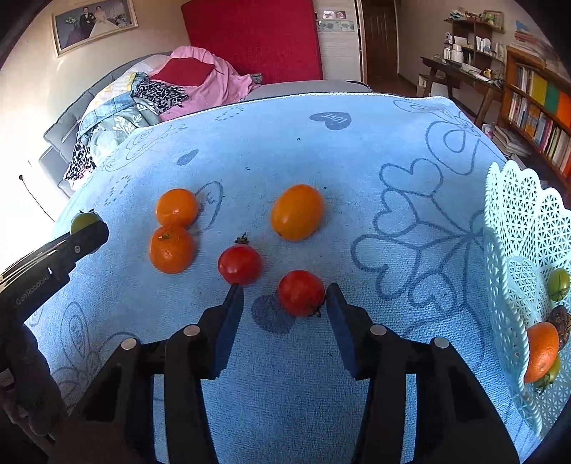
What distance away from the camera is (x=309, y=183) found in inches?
7.90

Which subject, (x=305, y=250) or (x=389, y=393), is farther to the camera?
(x=305, y=250)

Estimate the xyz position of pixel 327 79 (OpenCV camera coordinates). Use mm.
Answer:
(617, -2154, 2458)

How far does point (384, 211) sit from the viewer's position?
16.5 centimetres

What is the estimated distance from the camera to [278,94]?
1493 mm

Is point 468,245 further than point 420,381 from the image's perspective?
Yes

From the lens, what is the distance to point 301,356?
112mm

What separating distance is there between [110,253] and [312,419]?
242 millimetres

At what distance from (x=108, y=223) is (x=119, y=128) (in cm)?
85.8

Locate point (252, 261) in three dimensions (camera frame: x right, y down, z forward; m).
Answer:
(-0.019, 0.017, 0.137)

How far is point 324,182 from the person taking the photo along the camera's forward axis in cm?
19.8

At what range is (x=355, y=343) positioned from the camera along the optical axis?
0.224 ft

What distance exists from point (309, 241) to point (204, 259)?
8.3 cm

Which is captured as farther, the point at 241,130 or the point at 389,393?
the point at 241,130

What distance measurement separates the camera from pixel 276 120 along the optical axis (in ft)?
1.01

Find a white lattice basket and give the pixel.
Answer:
(518, 228)

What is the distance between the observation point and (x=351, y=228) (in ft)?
0.53

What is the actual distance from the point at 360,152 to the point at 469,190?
0.420ft

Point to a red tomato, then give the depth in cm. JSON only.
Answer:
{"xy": [301, 293], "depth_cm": 11.7}
